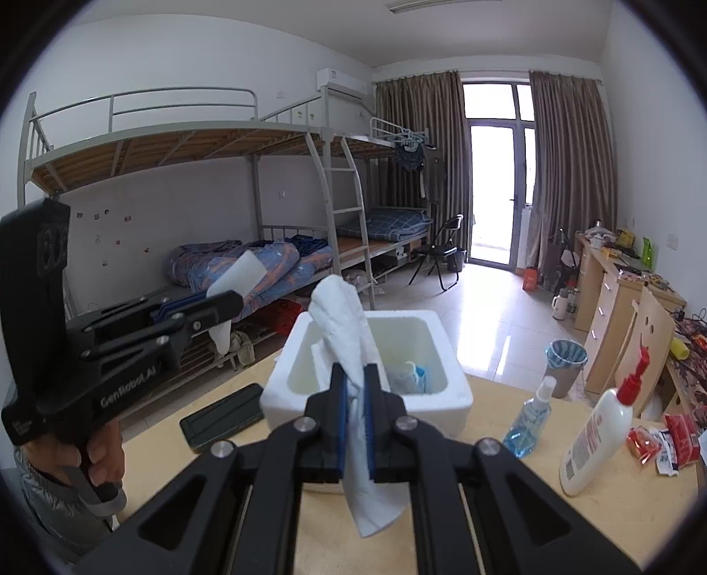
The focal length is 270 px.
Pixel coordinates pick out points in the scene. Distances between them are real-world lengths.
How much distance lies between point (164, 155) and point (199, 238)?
2.739 ft

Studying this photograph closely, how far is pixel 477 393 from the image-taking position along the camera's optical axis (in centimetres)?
40.1

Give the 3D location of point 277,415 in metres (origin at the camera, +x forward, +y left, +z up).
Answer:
(0.202, 0.063, -0.094)

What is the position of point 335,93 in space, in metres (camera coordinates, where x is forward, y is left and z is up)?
(2.692, 0.237, 2.627)

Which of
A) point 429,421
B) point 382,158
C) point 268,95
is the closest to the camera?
point 429,421

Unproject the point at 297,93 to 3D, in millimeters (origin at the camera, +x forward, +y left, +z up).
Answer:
(2319, 631, 2301)

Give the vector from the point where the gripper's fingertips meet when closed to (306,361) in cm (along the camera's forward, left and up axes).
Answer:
(16.5, 5.3, -3.0)

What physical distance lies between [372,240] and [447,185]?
1.331m

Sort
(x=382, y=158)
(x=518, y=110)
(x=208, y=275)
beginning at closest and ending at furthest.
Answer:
(x=208, y=275) → (x=518, y=110) → (x=382, y=158)

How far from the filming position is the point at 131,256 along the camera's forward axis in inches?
61.37

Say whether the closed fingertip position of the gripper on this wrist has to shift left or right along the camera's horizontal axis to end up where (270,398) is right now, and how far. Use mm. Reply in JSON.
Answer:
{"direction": "left", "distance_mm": 69}

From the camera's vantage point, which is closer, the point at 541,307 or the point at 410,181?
the point at 541,307

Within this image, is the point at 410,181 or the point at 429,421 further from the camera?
the point at 410,181

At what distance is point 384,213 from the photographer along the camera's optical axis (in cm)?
338.5

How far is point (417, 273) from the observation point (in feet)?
10.353

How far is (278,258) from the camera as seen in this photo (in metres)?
1.521

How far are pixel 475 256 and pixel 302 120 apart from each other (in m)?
2.787

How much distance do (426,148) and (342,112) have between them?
1216mm

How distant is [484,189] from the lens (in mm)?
3043

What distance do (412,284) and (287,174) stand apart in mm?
1789

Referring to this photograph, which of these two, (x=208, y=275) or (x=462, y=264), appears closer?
(x=208, y=275)

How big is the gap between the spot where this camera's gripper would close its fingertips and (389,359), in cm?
22.8

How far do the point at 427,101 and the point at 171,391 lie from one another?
4.120 meters

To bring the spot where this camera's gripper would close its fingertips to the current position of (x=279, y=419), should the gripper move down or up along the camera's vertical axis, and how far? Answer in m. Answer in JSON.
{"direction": "down", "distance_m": 0.062}

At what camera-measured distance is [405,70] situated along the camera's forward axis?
9.114 ft

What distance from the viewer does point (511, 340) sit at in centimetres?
176.6

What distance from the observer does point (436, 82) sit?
2.612 metres
